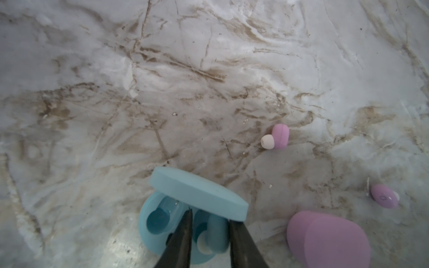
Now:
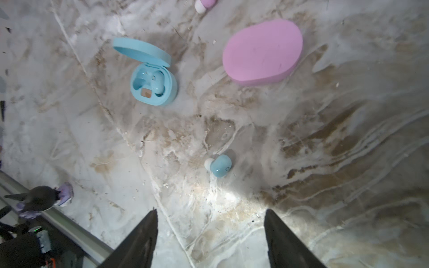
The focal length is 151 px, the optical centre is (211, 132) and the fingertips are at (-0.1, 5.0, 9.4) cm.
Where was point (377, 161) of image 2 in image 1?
out of view
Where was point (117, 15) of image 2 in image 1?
[130, 62]
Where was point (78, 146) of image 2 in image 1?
out of view
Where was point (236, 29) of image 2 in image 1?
[295, 185]
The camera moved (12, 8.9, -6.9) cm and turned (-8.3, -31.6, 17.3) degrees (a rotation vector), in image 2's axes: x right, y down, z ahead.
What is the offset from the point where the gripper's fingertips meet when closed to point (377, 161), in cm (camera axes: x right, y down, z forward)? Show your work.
Match in image 1: out of view, so can't triangulate
Depth ≈ 10.8 cm
Right of the camera = (x − centre x) × depth ÷ focal length = (377 − 211) × 10.8 ÷ 151 = 11.9 cm
Down from the camera = (y − centre y) × depth ÷ focal length = (161 − 132) × 10.8 ÷ 151 = 2.1 cm
From the fingertips = (right, down, depth) − fingertips = (11.9, 2.1, 10.8) − (-0.1, 5.0, 9.4) = (12.0, -2.9, 1.4) cm
Would the fingertips close on that exact spot? no
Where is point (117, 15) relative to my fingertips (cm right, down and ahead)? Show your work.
Match in image 1: (130, 62)
Lens distortion: small
Without the rotation = (130, 62) rotated by (8.3, 31.6, -17.3) degrees = (199, 60)
Shift in x = 199 − 117 = 82 px
Pixels from centre = 199 − 211 = -12 px
Depth = (focal length × move right − pixels from centre × move ahead) ÷ shift = (151 × 12 − (-12) × (-6.9)) ÷ 82 = (1812 − 82.8) ÷ 82 = 1729.2 ÷ 82 = 21.1 cm
Right of the camera ≈ -13.1 cm
Down from the camera ≈ -15.3 cm
From the fingertips = (right, down, depth) − fingertips = (-13.1, -15.3, 21.1) − (-0.1, 5.0, 9.4) = (-13.0, -20.3, 11.7) cm
Would the fingertips close on that exact spot? no
